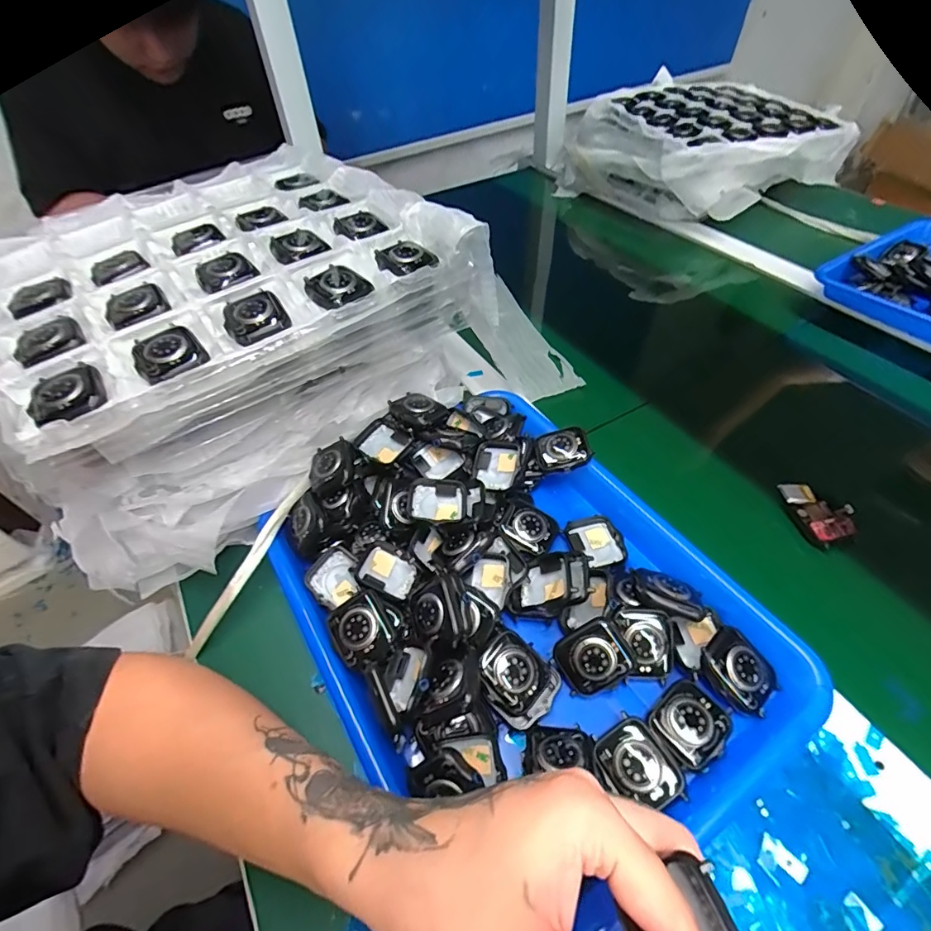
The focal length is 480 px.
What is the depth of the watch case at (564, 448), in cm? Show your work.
Edge pixels: (528, 464), (589, 446)
Actual size ~ 5.1 cm
Apparent size = sqrt((589 - 528)**2 + (464 - 446)**2) = 64 px
Depth = focal length * actual size / apparent size = 480 * 5.1 / 64 = 38.2 cm
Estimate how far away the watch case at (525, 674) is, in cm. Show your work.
Edge pixels: (483, 650), (546, 714)
Actual size ~ 5.5 cm
Apparent size = sqrt((546 - 483)**2 + (714 - 650)**2) = 90 px
Depth = focal length * actual size / apparent size = 480 * 5.5 / 90 = 29.3 cm
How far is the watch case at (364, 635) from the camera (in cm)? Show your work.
Edge pixels: (336, 652), (395, 608)
Actual size ~ 4.6 cm
Apparent size = sqrt((395 - 336)**2 + (652 - 608)**2) = 74 px
Depth = focal length * actual size / apparent size = 480 * 4.6 / 74 = 29.8 cm
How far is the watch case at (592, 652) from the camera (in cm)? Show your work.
Edge pixels: (563, 677), (623, 641)
Actual size ~ 4.4 cm
Apparent size = sqrt((623 - 563)**2 + (677 - 641)**2) = 70 px
Depth = focal length * actual size / apparent size = 480 * 4.4 / 70 = 30.2 cm
